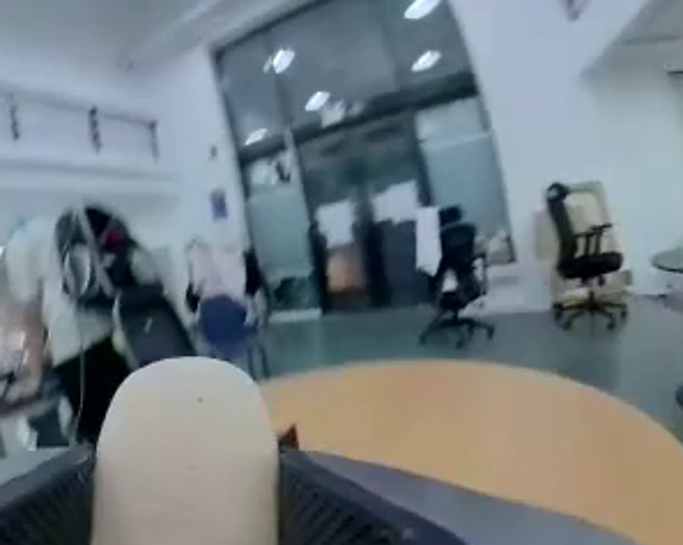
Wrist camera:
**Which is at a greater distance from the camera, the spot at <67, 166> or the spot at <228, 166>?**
It would be the spot at <228, 166>.

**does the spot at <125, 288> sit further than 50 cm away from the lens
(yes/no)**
Yes.

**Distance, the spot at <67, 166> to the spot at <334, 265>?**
~367 cm

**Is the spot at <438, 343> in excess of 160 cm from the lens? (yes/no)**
Yes.

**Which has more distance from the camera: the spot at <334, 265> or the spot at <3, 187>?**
The spot at <334, 265> is further away.

